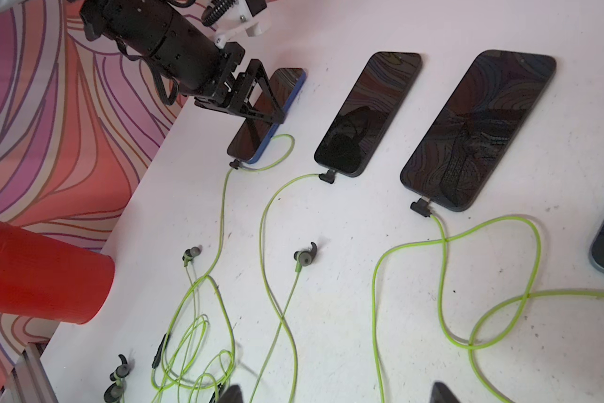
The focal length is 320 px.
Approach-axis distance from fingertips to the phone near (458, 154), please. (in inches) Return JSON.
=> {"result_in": 8.6}
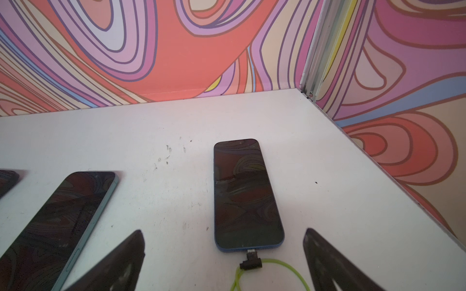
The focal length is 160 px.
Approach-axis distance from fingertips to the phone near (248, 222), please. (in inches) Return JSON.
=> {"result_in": 2.3}
